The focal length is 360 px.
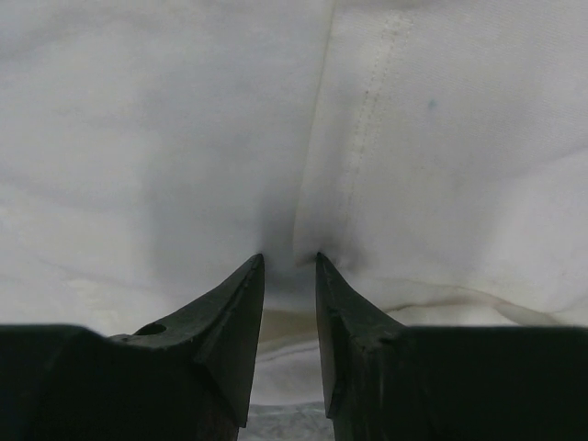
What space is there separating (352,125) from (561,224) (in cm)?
9.1

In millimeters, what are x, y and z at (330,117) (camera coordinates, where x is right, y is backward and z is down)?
(9, -117, -33)

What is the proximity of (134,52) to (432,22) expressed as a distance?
8.8cm

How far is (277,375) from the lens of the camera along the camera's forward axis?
0.170 metres

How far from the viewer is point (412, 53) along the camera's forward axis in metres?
0.105

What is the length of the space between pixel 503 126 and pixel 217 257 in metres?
0.117

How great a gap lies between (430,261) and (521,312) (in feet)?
0.178

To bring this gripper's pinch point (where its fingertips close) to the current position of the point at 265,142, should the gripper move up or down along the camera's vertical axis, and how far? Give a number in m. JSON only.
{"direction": "up", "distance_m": 0.044}

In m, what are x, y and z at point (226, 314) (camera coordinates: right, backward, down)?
(-0.018, -0.086, 0.023)

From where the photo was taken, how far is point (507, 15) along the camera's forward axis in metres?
0.099

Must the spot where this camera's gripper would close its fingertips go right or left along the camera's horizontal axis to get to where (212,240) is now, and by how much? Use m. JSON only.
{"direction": "left", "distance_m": 0.031}

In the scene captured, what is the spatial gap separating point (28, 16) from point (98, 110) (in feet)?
0.098

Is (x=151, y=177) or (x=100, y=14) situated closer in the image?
(x=100, y=14)

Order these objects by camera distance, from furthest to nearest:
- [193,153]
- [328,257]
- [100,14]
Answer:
[328,257]
[193,153]
[100,14]

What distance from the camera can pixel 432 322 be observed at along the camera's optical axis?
15.4 centimetres

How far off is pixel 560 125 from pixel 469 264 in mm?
61

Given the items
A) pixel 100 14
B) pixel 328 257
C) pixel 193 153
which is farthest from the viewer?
pixel 328 257

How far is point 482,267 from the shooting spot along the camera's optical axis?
0.492ft

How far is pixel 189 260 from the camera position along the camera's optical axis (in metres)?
0.154

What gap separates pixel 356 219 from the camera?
139 mm

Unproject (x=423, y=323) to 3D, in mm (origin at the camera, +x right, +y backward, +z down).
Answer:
(52, -154, 45)

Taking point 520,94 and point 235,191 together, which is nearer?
point 520,94

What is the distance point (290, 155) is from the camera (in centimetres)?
12.5

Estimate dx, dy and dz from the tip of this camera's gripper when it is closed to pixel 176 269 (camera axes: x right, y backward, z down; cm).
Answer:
(-4.9, -0.8, 0.4)

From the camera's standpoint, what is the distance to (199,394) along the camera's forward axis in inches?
2.51

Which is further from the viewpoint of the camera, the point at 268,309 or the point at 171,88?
the point at 268,309

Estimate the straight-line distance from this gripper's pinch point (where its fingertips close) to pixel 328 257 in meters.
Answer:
0.017
